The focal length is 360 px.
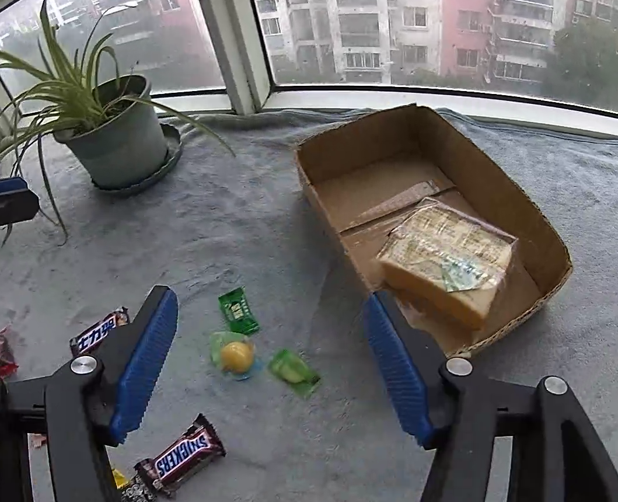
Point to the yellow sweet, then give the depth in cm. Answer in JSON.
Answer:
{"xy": [237, 356], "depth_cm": 28.7}

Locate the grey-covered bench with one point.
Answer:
(616, 301)

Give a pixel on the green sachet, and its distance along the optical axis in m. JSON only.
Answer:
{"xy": [238, 311], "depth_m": 0.323}

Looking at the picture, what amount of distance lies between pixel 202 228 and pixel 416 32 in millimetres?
371

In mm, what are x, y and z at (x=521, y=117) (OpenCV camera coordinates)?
(306, -173, 418)

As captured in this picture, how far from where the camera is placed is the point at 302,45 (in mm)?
444

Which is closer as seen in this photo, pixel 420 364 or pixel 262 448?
pixel 420 364

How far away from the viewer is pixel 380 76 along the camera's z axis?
46.0 cm

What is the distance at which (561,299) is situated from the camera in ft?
0.94

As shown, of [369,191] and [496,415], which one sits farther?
[369,191]

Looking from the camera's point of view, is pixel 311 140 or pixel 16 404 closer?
pixel 16 404

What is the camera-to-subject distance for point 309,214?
0.39 m

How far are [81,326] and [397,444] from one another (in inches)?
13.00

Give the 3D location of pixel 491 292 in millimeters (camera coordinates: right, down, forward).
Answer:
(146, 37, 260)

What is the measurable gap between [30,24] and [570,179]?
0.94 meters

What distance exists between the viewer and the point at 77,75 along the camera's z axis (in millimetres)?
337

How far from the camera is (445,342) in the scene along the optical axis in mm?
282

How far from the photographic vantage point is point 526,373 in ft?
0.84

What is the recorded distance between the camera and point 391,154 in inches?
16.28

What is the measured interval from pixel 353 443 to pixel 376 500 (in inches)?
2.04
